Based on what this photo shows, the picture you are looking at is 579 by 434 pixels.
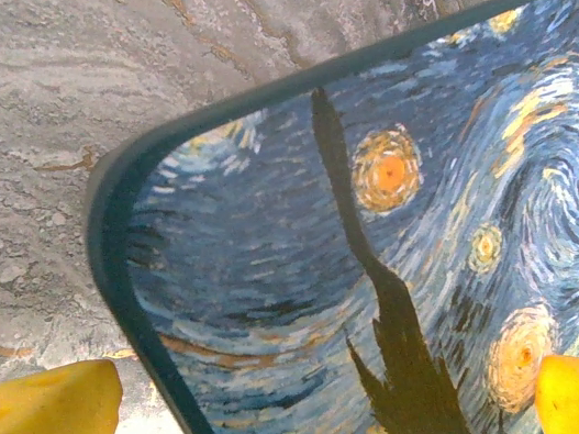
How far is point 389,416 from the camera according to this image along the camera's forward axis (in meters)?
0.070

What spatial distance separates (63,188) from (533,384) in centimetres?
12.0

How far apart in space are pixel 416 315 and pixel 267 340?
2.7 centimetres

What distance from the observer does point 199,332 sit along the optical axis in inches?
2.12

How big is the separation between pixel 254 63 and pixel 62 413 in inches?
3.95

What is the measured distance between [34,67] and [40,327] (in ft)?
0.211

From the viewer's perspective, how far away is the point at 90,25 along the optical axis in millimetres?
110

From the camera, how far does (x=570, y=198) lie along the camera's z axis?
8.6 centimetres

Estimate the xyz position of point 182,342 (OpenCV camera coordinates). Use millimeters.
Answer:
(-13, 15, 53)

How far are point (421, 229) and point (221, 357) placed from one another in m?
0.036

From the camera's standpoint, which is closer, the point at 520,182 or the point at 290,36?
the point at 520,182

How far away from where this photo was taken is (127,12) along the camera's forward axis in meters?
0.113

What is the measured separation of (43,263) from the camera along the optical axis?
0.367 feet

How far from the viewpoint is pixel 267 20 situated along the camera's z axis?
0.130m

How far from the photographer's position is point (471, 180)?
72 millimetres

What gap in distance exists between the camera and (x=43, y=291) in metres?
0.113

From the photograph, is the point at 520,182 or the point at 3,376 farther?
the point at 3,376

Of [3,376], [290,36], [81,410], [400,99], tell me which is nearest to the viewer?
[400,99]

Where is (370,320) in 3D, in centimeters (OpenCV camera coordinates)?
(1.3, 1.6, 6.5)

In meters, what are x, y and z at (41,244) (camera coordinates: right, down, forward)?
(-0.062, 0.007, 0.111)

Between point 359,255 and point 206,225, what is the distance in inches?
0.91

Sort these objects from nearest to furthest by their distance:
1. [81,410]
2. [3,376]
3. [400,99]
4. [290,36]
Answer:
1. [400,99]
2. [81,410]
3. [3,376]
4. [290,36]

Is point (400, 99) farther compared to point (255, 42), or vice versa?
point (255, 42)
